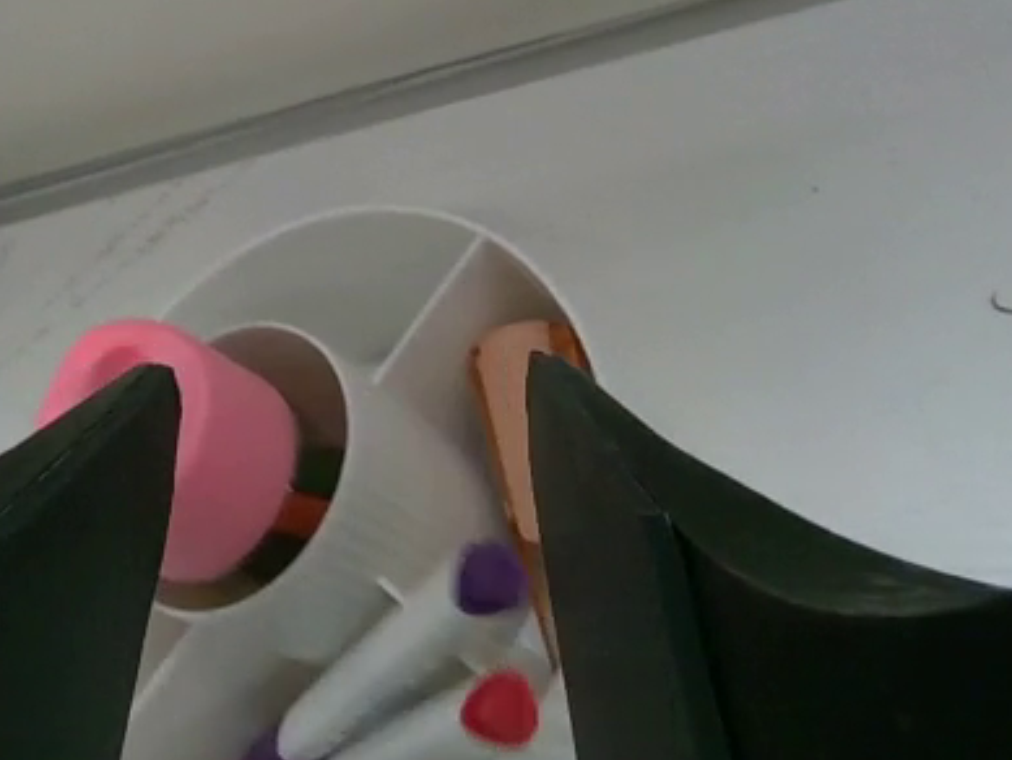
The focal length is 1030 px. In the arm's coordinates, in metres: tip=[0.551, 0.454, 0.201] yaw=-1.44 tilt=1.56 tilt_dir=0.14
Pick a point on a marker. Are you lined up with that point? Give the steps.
Marker: at (477, 586)
Going straight down, the gripper lands at: (690, 672)
Error right in the picture ~ -0.007 m
Error up in the picture ~ -0.011 m (measured parallel to the ground, though from here the point appears above the landing spot)
Picture right, in the arm's axes = (cos(yaw), sin(yaw)) = (cos(-1.44), sin(-1.44)) = (0.130, -0.991)
Picture up, in the arm's axes = (-sin(yaw), cos(yaw)) = (0.991, 0.130)
Move = error right * picture right + error up * picture up = -0.007 * (0.130, -0.991) + (-0.011) * (0.991, 0.130) = (-0.012, 0.006) m
Target = tip + move = (0.551, 0.454) + (-0.012, 0.006) = (0.539, 0.460) m
Distance to move = sqrt((-0.012)**2 + 0.006**2) = 0.013 m
Lined up (within 0.02 m)? 0.013 < 0.02, so yes
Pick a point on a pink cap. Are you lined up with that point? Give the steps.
Pink cap: at (235, 456)
Going straight down, the gripper lands at: (690, 672)
Error right in the picture ~ -0.039 m
Error up in the picture ~ 0.009 m
Picture right, in the arm's axes = (cos(yaw), sin(yaw)) = (cos(-1.44), sin(-1.44)) = (0.130, -0.991)
Picture up, in the arm's axes = (-sin(yaw), cos(yaw)) = (0.991, 0.130)
Move = error right * picture right + error up * picture up = -0.039 * (0.130, -0.991) + 0.009 * (0.991, 0.130) = (0.004, 0.040) m
Target = tip + move = (0.551, 0.454) + (0.004, 0.040) = (0.555, 0.494) m
Distance to move = sqrt(0.004**2 + 0.040**2) = 0.040 m
Lined up (within 0.02 m)? 0.040 >= 0.02, so no
